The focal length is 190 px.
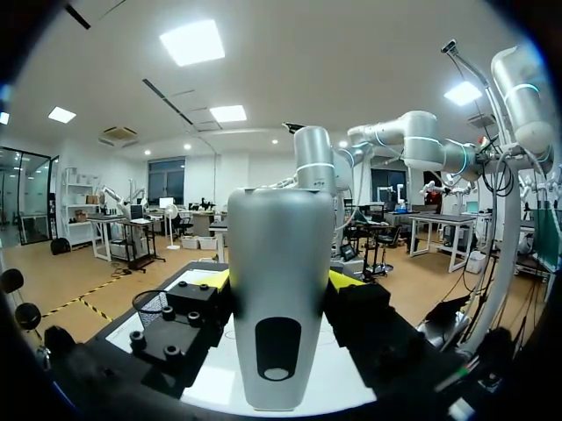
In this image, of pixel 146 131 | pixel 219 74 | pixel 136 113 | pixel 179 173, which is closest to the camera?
pixel 219 74

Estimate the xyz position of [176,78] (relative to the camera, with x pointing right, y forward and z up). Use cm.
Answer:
(-132.6, 168.8, 161.5)

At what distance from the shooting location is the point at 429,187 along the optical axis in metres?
2.60

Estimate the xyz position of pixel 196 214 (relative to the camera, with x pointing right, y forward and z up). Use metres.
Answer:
(-1.941, 3.966, -0.227)

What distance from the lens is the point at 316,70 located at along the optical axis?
1.83 m

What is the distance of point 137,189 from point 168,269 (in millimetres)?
1749

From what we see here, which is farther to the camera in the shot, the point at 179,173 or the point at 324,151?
the point at 179,173

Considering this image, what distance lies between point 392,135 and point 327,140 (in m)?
0.32

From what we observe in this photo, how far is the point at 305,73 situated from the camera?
1910 millimetres

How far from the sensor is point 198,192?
5219mm

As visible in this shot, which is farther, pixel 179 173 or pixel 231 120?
pixel 179 173

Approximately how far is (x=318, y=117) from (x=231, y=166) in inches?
114.41

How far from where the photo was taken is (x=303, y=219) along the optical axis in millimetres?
77

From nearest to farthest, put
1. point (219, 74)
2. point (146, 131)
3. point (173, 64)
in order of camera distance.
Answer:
point (173, 64) → point (219, 74) → point (146, 131)

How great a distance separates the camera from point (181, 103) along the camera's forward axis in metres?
2.36

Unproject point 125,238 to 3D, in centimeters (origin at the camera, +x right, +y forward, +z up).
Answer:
(-227.3, 197.5, -49.2)

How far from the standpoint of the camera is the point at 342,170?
52.3 cm

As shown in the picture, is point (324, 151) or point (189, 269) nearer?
point (324, 151)

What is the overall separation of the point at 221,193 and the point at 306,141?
504.0 centimetres

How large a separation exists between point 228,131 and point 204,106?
3.711 feet

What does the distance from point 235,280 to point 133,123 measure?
13.416 ft

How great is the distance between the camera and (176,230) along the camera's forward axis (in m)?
4.70

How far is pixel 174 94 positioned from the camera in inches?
80.16
